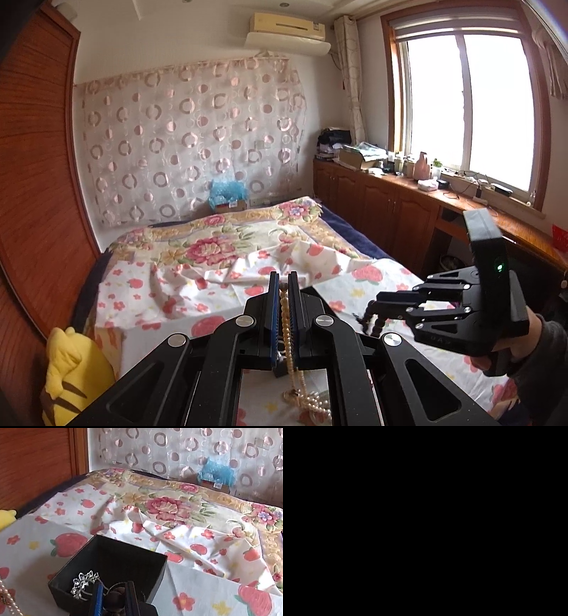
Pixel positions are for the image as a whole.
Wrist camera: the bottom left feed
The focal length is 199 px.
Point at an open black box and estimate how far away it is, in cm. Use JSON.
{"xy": [114, 559], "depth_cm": 33.3}
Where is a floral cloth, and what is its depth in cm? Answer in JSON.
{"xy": [211, 598], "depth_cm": 28.7}
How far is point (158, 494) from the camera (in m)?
1.229
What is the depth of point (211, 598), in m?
0.287
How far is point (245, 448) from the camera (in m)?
1.461
